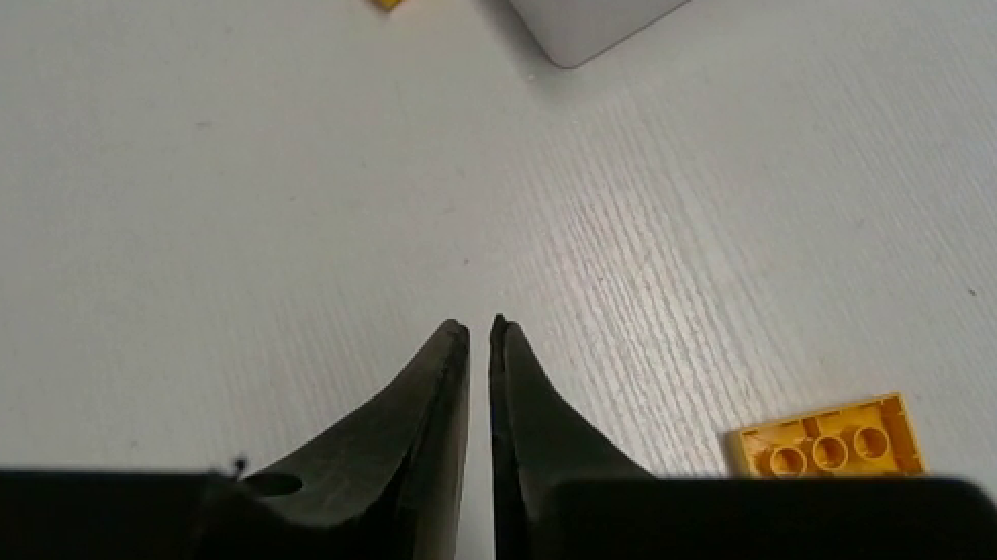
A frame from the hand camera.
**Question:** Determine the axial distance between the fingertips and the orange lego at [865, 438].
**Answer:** 5.9 centimetres.

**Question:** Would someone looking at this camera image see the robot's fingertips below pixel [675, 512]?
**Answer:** No.

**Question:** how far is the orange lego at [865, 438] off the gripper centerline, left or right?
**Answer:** Right: 14.3 centimetres.

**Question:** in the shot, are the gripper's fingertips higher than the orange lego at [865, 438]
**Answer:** Yes.

